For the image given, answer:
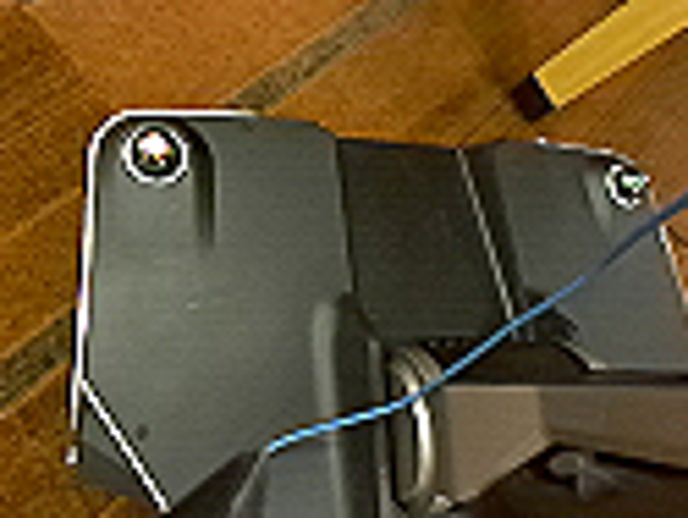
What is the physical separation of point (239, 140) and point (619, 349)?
46.0 centimetres

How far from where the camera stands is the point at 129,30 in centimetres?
76.6

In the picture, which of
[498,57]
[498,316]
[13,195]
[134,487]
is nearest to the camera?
[134,487]

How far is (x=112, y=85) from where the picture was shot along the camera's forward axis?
2.431ft

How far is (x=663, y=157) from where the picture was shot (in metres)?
1.09

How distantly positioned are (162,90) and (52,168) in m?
0.19

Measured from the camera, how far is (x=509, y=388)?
309 millimetres

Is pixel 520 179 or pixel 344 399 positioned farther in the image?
pixel 520 179

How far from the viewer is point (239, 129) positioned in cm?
46.6

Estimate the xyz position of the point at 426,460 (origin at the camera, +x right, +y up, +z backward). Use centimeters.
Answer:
(5.6, -13.7, -34.1)

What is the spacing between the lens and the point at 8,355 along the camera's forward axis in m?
0.65

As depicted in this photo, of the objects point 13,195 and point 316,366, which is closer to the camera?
point 316,366

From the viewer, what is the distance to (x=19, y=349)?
655 mm

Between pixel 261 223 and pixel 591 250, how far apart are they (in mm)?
381

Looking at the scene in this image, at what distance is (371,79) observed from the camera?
90.5cm

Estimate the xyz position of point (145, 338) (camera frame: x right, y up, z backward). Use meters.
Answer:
(-0.155, -0.063, -0.390)

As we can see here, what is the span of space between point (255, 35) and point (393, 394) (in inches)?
27.52

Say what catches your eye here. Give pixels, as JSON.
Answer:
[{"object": "yellow bar", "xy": [613, 52]}]
